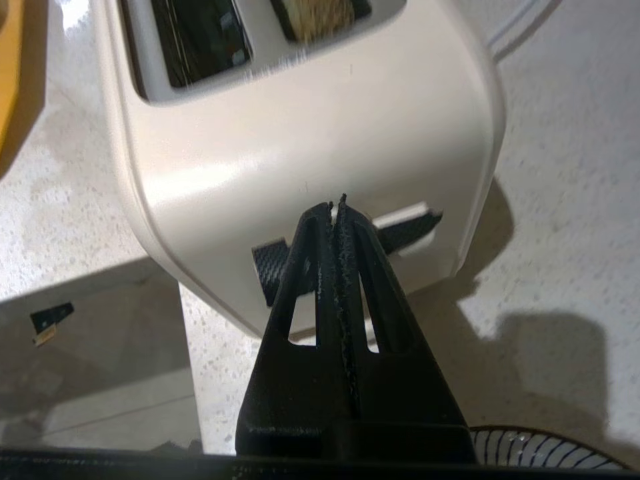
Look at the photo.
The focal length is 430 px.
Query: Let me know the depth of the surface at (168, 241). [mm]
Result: 132 millimetres.
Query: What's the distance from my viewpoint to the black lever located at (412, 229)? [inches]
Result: 5.9 inches.
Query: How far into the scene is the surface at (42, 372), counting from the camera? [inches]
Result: 48.7 inches.
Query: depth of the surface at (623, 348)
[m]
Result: 0.250 metres.
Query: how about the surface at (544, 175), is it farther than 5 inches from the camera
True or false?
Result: True.
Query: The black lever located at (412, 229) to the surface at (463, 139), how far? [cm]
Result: 3.4 centimetres.
